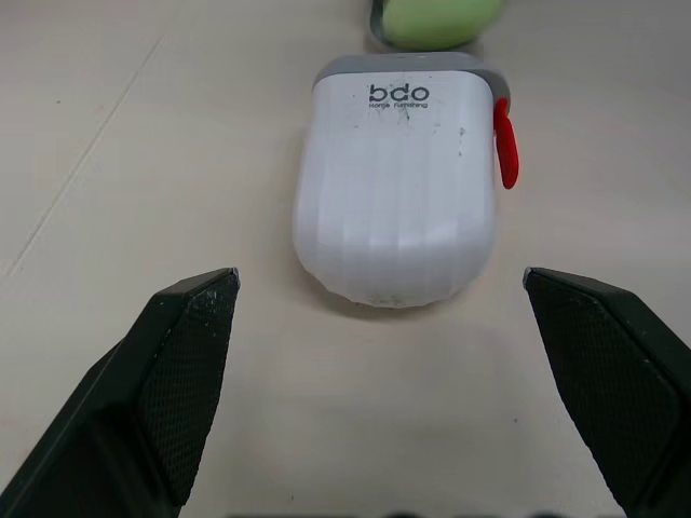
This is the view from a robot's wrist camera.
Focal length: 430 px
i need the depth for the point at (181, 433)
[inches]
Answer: Looks like 2.7 in.
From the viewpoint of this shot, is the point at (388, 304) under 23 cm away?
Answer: Yes
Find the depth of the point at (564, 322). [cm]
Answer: 8.5 cm.
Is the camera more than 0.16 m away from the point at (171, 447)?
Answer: No
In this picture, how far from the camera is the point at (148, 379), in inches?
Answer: Roughly 2.4 in.
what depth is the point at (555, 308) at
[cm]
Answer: 8.8 cm from the camera.
